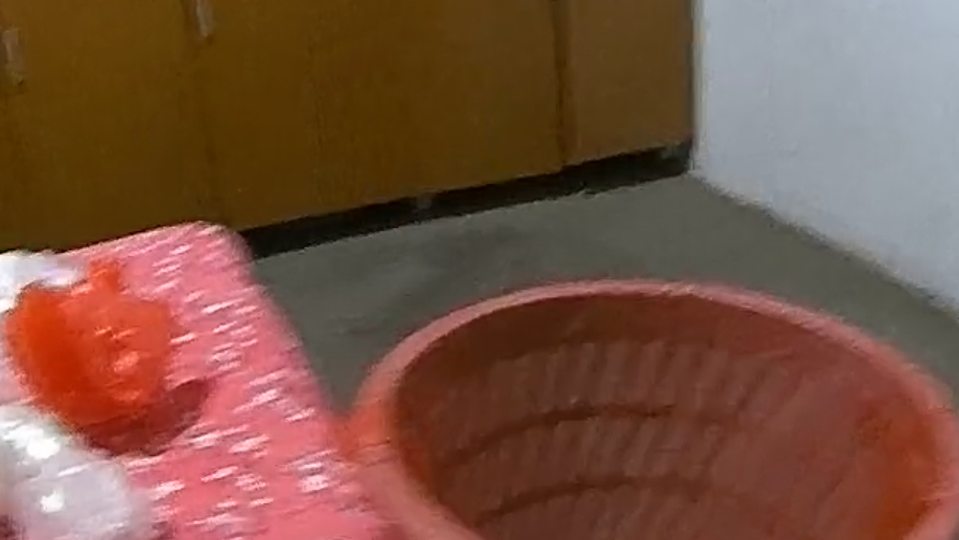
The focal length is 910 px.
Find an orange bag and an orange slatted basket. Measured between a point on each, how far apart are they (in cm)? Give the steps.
Orange bag: at (84, 346), depth ≈ 37.9 cm
Orange slatted basket: at (599, 473), depth ≈ 53.2 cm
Offset in the image plane ≈ 27.0 cm
Depth offset = 53.2 − 37.9 = 15.3 cm
Straight-line distance = √(offset in the image plane² + depth offset²) = √(27.0² + 15.3²) = 31.0 cm
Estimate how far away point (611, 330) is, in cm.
50.4
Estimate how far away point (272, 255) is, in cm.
194.4
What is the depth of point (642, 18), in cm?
190.4
